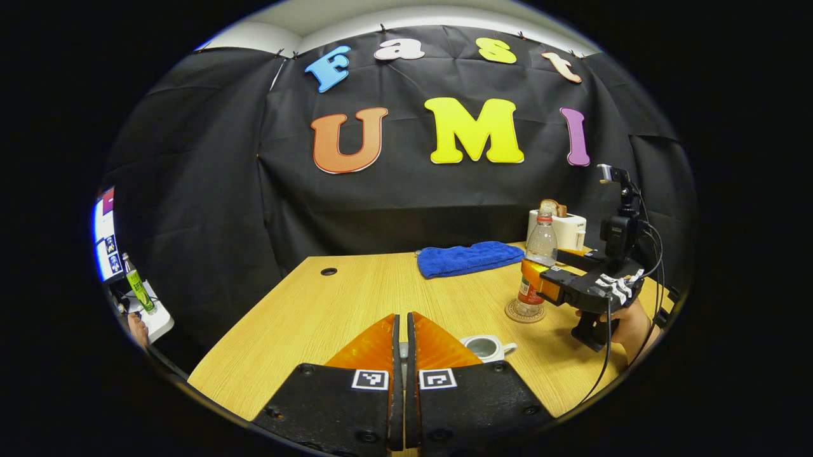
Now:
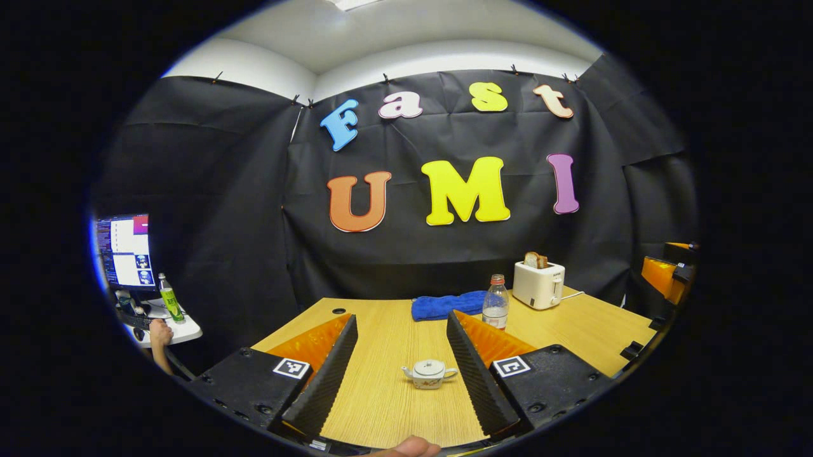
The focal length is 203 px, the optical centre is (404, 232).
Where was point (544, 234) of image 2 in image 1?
[558, 183]
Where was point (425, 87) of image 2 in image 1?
[427, 36]
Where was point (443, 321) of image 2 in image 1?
[462, 277]
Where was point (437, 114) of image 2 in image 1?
[441, 58]
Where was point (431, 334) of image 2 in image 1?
[451, 295]
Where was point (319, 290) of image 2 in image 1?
[302, 248]
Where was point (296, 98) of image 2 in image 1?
[280, 51]
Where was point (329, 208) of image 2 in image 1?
[313, 149]
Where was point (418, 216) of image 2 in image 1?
[420, 153]
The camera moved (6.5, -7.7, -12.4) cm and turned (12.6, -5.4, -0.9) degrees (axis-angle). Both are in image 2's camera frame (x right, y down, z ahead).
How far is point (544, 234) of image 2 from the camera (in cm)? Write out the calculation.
In image 1: (558, 183)
Lens distortion: too large to triangulate
Depth by eye ≈ 68.5 cm
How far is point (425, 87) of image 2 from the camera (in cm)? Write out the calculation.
In image 1: (427, 36)
Lens distortion: too large to triangulate
Depth by eye ≈ 82.1 cm
